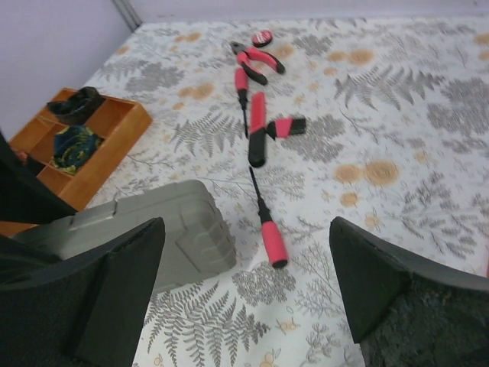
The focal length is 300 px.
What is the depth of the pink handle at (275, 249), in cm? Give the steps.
Physical size ≈ 5.6 cm
Opposite edges: (266, 222), (281, 267)
Apparent size = √((281 − 266)² + (267 − 222)²) = 47 px
Depth = focal length × physical size ÷ apparent size = 300 × 5.6 ÷ 47 = 35.7 cm
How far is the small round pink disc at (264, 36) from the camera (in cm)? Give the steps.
Physical size ≈ 4.2 cm
Opposite edges: (252, 43), (271, 33)
Apparent size = √((271 − 252)² + (43 − 33)²) = 21 px
Depth = focal length × physical size ÷ apparent size = 300 × 4.2 ÷ 21 = 60.0 cm
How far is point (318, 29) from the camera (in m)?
0.578
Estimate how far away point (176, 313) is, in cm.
35.6
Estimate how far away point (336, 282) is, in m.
0.322
